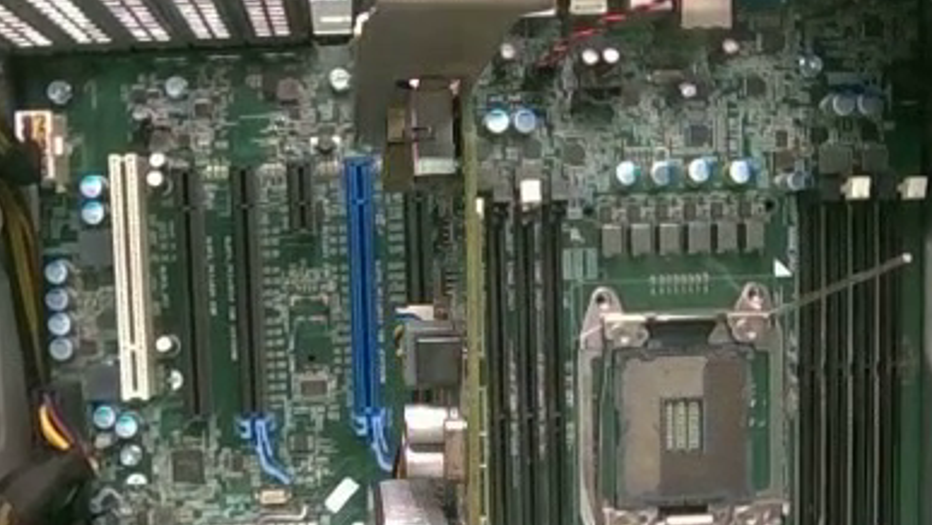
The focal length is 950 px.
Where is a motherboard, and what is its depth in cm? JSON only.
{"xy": [694, 220], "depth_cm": 34.3}
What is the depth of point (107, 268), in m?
0.34
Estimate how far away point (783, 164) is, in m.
0.34
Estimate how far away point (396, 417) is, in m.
0.34
